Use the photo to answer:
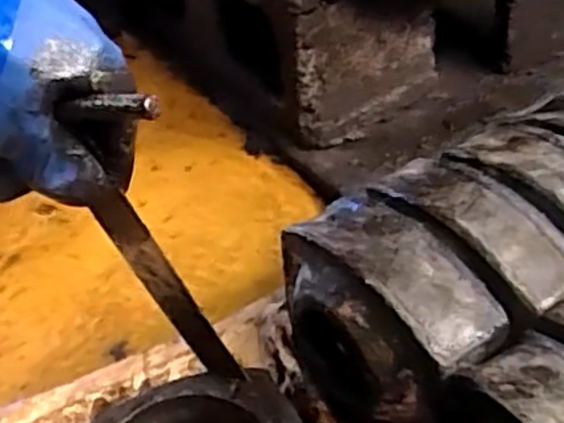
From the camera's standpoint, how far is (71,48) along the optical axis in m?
0.36

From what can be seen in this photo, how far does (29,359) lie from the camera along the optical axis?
67.0 cm

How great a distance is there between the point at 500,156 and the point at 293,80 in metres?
0.29

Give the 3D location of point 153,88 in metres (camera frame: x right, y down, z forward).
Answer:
(-0.162, -0.155, 0.975)

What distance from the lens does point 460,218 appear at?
0.48 metres

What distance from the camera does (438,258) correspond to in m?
0.46

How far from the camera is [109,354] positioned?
0.66 meters

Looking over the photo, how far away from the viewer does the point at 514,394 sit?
39.2cm

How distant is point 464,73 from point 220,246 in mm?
371

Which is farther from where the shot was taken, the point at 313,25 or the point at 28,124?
the point at 313,25

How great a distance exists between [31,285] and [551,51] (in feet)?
2.05

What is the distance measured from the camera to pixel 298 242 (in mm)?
505

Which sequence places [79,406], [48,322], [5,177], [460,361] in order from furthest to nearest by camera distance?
1. [48,322]
2. [79,406]
3. [460,361]
4. [5,177]

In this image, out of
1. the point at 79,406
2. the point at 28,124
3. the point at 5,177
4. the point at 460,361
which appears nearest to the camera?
the point at 28,124

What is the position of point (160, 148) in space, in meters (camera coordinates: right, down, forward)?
(-0.138, -0.072, 0.874)

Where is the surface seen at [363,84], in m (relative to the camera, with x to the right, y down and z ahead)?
(0.087, -0.135, 0.808)

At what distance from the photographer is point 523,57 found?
0.87 metres

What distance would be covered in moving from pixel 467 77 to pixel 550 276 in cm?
47.3

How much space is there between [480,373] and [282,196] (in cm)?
41.6

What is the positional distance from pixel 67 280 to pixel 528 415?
0.49 metres

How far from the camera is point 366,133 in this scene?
0.82 metres

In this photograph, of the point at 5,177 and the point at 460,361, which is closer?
the point at 5,177

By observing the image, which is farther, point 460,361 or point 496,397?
point 460,361
